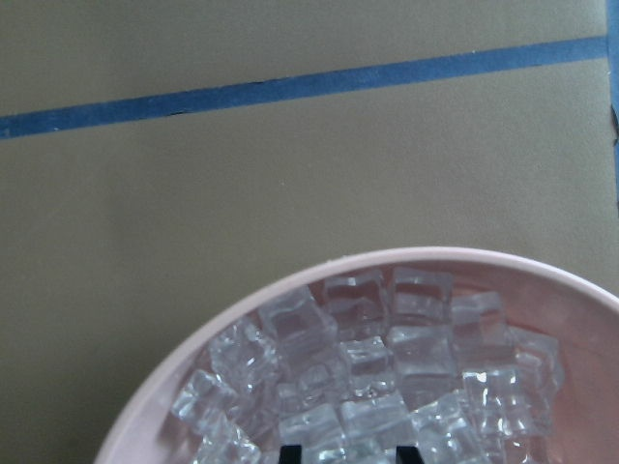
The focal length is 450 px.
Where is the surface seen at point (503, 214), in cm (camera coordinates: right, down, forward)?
(9.4, -0.8, 21.9)

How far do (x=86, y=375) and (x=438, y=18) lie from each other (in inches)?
9.42

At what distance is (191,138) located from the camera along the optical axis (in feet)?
0.68

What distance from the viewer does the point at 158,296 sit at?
21.6 cm

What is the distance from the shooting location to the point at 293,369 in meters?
0.17

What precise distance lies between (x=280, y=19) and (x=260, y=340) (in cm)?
14.3

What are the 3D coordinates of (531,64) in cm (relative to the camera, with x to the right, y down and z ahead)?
(10.5, -7.9, 21.2)

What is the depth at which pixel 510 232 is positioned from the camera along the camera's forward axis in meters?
0.22

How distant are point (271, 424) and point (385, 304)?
0.06 metres

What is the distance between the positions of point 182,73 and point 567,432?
0.757 ft

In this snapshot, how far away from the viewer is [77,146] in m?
0.21

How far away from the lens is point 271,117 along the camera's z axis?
20.9 centimetres

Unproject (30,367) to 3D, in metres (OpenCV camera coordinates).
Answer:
(-0.136, 0.067, 0.217)

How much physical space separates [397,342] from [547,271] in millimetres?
66

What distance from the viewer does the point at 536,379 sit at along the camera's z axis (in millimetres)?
176

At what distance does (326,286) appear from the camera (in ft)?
0.56

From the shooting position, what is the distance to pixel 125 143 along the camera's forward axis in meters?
0.21

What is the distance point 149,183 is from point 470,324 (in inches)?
6.05

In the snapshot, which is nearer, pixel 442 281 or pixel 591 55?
pixel 442 281

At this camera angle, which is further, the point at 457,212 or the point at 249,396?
the point at 457,212

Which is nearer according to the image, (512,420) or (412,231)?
(512,420)
